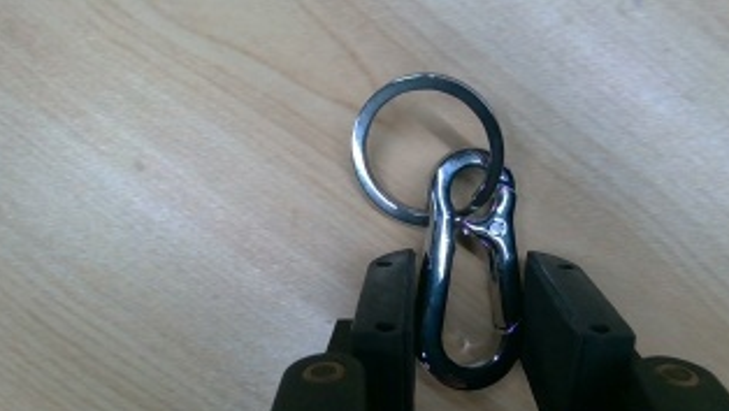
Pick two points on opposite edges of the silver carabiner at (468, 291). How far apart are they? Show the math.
Physical span ≈ 4.5 cm
Endpoints: (468, 149), (468, 388)
Span in the image = 388 - 149 = 239 px
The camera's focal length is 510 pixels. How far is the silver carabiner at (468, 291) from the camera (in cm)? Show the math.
Depth = focal length * physical span / span in the image = 510 * 4.5 / 239 = 9.6 cm
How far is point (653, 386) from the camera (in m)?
0.067
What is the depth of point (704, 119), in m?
0.104
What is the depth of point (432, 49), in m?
0.103
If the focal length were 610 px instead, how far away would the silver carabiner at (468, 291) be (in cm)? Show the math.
Depth = focal length * physical span / span in the image = 610 * 4.5 / 239 = 11.5 cm
